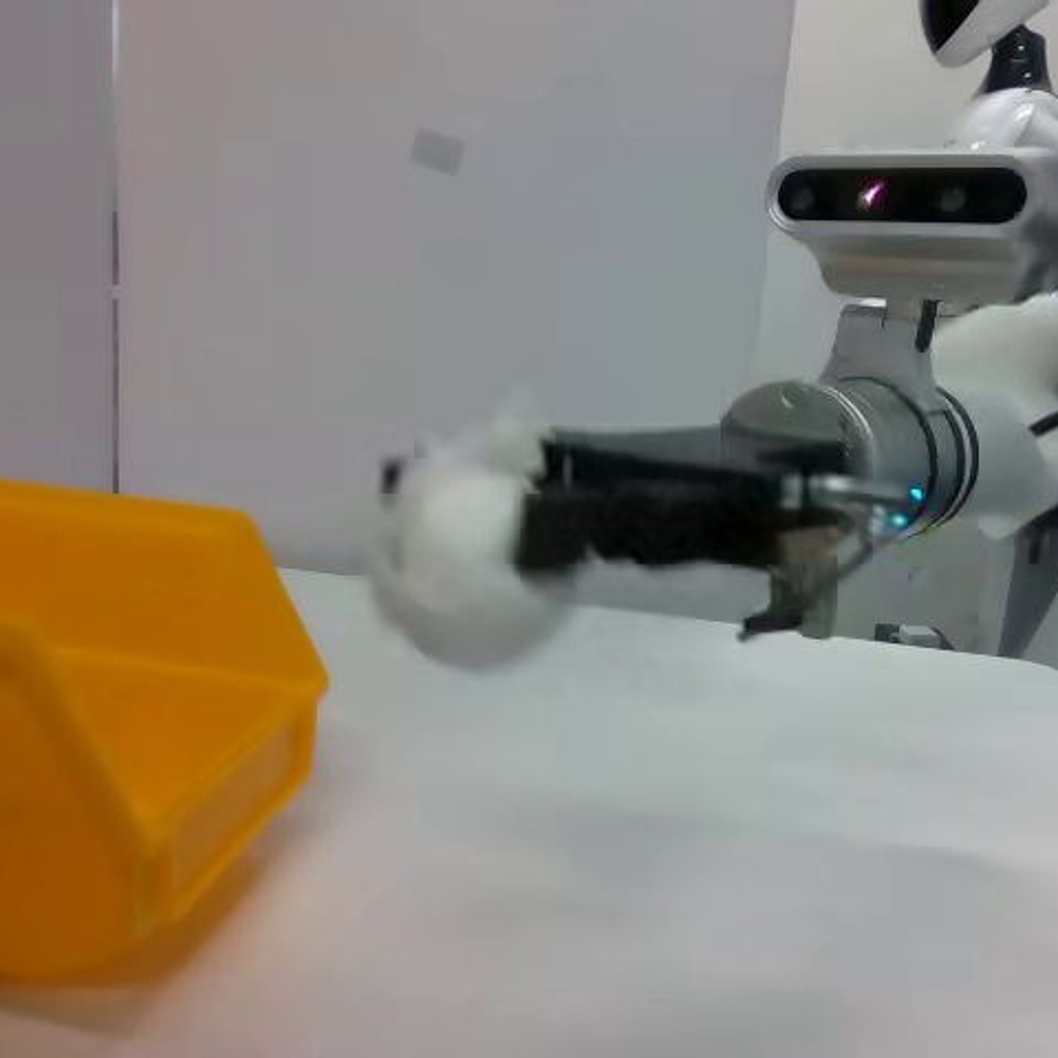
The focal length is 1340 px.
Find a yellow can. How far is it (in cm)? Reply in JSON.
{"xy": [47, 684], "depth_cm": 37.0}
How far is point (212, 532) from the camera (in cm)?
49.5
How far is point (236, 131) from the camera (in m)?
0.828
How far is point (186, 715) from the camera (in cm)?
50.6
